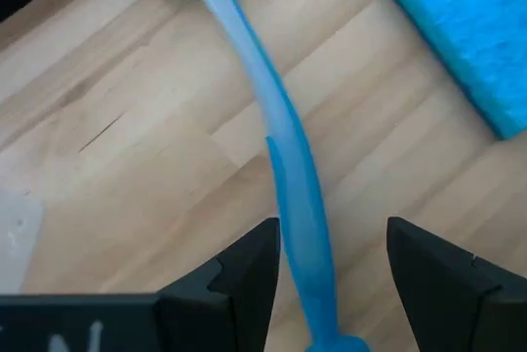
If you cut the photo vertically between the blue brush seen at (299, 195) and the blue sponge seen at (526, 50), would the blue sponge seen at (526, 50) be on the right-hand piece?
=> yes
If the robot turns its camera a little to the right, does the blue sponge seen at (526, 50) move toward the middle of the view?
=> yes
